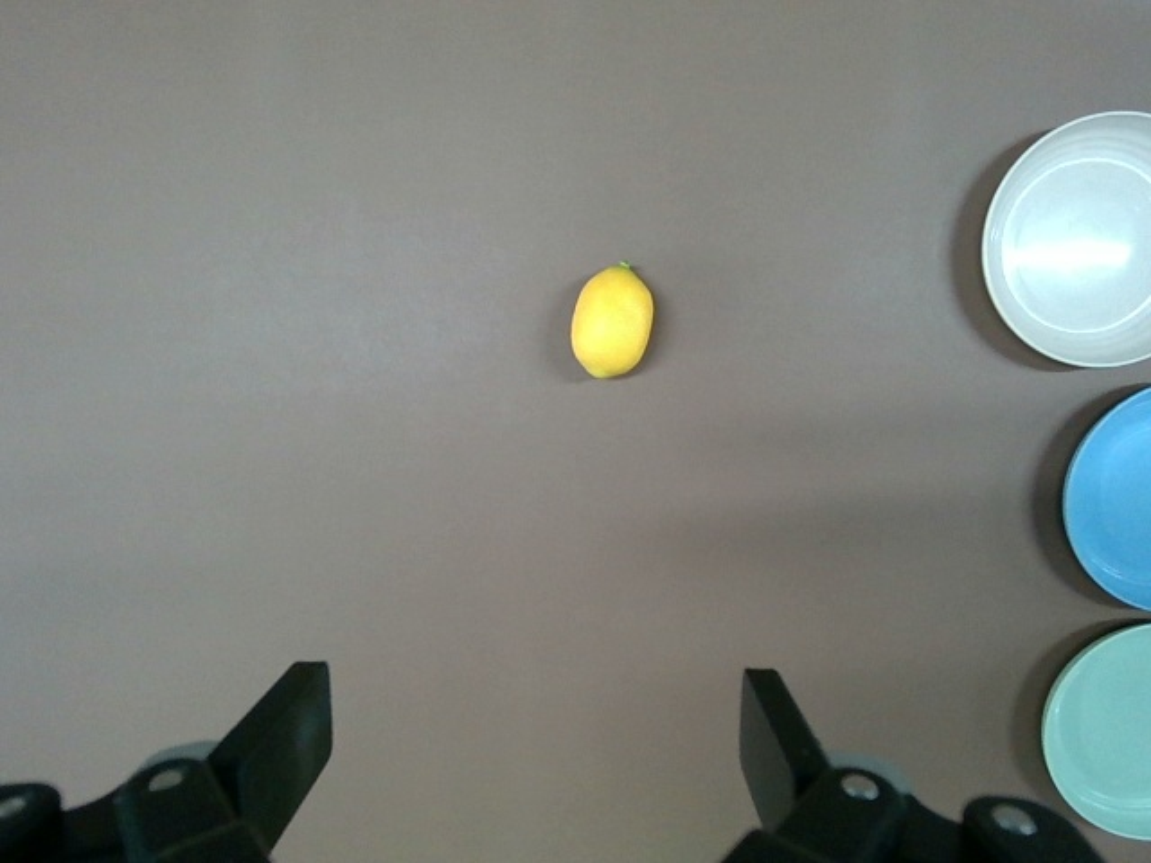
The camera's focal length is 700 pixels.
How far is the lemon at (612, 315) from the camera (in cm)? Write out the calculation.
Real size ≈ 8.3 cm
Edges: (612, 266), (612, 376)
Apparent size = 376 - 266 = 110 px
Distance = focal length × real size / apparent size = 700 × 8.3 / 110 = 52.8 cm
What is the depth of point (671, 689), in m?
0.62
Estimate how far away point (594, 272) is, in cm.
58.2
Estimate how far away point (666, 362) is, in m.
0.59
